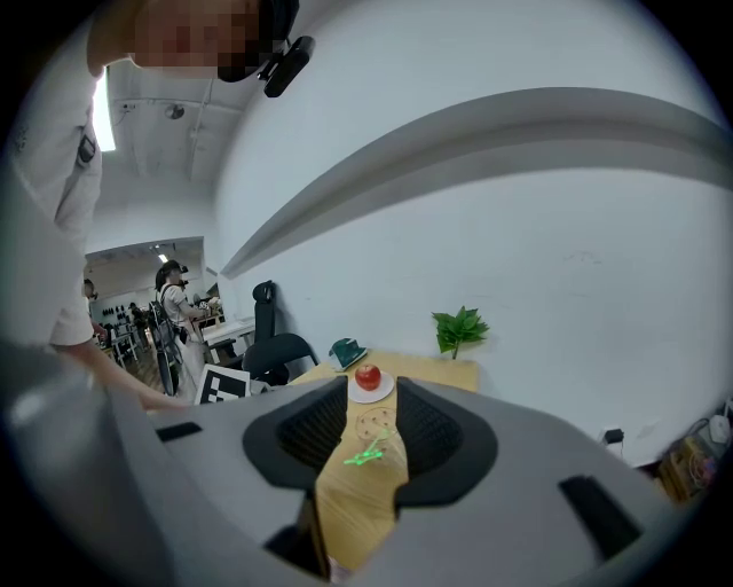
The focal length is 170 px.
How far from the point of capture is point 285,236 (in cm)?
111.0

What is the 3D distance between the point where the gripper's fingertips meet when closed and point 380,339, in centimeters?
68.5

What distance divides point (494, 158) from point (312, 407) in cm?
69.3

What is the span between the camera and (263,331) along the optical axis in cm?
127.3

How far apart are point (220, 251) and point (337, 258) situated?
8.031ft

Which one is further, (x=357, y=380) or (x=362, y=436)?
(x=357, y=380)

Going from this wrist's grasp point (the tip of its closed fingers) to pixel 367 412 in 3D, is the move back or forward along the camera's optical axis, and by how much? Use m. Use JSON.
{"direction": "forward", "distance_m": 0.298}

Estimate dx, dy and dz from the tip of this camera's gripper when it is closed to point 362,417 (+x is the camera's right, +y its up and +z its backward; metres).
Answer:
(-0.009, -0.260, -0.269)

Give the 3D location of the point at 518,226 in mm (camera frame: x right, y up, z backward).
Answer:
(434, 191, -393)

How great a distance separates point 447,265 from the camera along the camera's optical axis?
54.4cm

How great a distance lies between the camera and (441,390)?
0.276 feet

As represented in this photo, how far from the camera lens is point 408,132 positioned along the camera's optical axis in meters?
0.400

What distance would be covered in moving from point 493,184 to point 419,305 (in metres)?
0.475

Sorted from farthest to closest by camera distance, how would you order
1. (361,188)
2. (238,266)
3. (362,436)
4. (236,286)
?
(236,286) → (238,266) → (361,188) → (362,436)

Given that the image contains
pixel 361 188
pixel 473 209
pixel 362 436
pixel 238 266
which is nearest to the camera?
pixel 362 436

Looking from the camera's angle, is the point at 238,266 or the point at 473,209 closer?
the point at 473,209

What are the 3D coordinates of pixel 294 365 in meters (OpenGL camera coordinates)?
(-0.667, -0.657, -1.424)

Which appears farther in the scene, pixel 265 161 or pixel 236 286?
pixel 236 286

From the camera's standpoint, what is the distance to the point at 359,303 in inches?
31.79

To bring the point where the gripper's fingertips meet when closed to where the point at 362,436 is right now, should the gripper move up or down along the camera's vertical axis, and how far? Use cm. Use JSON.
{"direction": "down", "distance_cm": 27.9}

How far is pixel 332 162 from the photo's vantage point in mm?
541

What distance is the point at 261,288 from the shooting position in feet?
4.310

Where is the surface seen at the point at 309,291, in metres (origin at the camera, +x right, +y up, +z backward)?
(-0.366, 0.003, -1.039)

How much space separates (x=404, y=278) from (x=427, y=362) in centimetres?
33.1

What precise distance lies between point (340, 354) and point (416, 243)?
515mm

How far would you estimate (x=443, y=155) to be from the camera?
46.6 cm

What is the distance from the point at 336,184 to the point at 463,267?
61.6 centimetres
